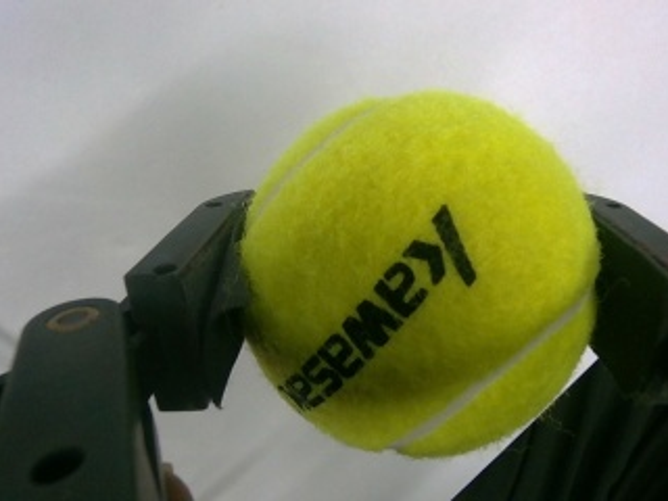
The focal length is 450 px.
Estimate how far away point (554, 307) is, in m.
0.066
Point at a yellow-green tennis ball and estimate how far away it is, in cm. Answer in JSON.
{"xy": [420, 251], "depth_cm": 6.1}
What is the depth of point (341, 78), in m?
0.145
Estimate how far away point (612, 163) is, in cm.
19.0
